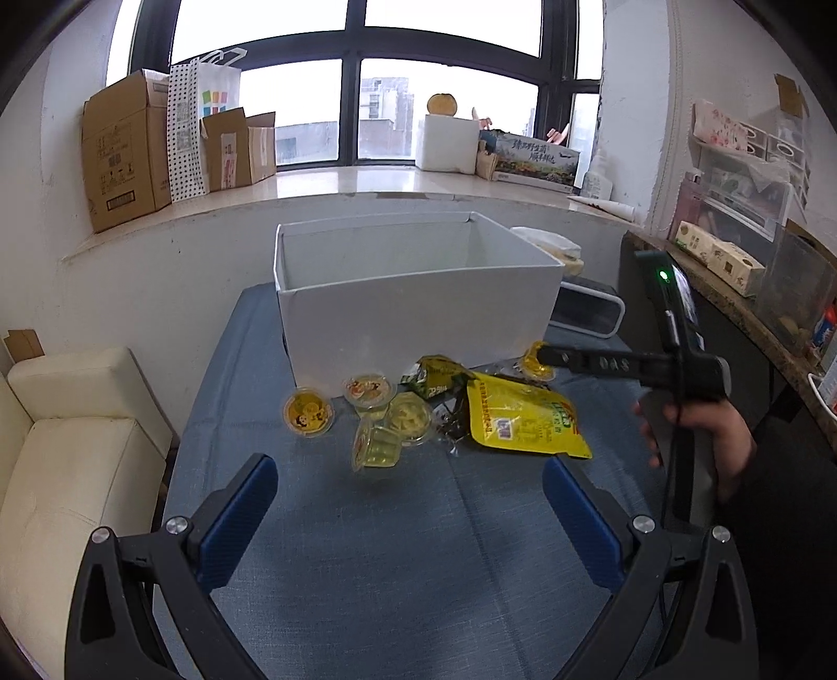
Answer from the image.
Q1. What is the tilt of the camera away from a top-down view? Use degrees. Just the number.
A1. 54

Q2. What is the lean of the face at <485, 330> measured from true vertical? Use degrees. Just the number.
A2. 0

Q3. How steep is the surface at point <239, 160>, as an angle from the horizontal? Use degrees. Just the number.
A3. 90

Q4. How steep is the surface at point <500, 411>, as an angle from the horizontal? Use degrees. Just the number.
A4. 6

